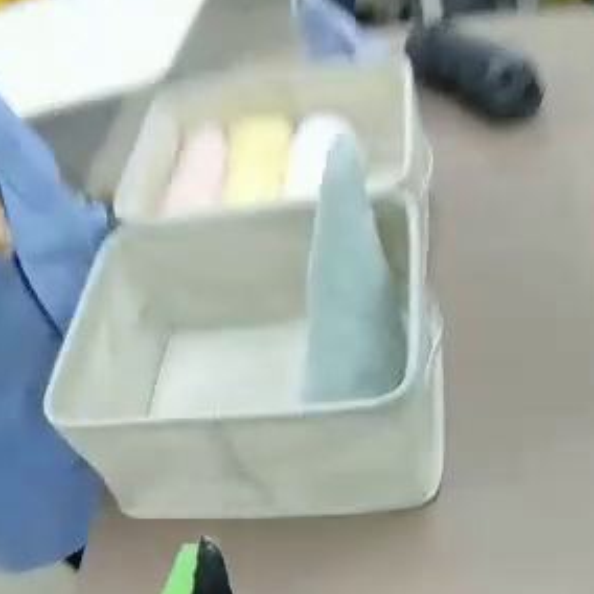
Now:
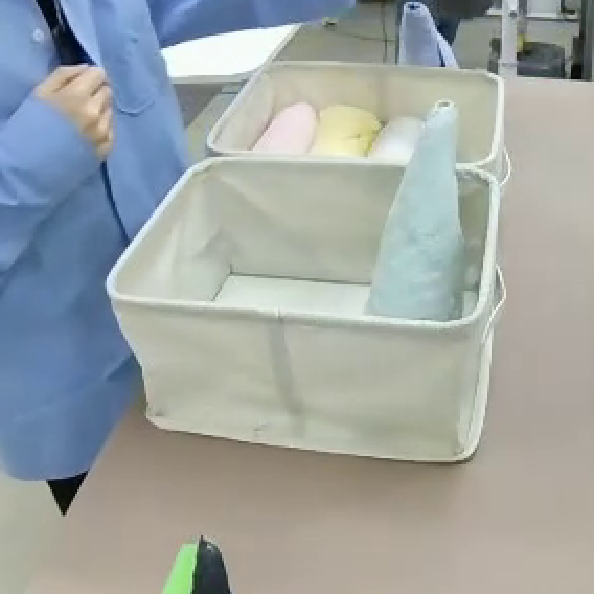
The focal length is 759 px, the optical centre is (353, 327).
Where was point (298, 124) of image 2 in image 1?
[206, 157]
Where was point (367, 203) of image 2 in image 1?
[287, 245]
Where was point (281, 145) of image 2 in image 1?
[192, 191]
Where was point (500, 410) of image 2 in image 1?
[461, 435]
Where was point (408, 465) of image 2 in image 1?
[378, 513]
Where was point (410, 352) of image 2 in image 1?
[352, 430]
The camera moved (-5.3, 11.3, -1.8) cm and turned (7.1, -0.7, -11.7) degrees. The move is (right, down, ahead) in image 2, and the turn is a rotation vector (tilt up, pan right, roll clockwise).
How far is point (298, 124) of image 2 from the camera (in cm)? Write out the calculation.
Match in image 1: (206, 157)
Lens distortion: too large to triangulate
Estimated depth ≈ 84.5 cm
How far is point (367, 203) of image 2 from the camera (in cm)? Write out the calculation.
Match in image 1: (287, 245)
Lens distortion: small
Corrected for the turn = (287, 245) rotated by (-7.1, 0.7, 11.7) degrees = (305, 328)
Parallax in y = 328 − 203 = 125 px
Pixels from centre = 328 − 327 = 1 px
Depth = (focal length × move down − pixels from centre × move ahead) / parallax = (759 × 11.3 − 1 × (-1.8)) / 125 = (8576.7 − (-1.8)) / 125 = 8578.5 / 125 = 68.6 cm
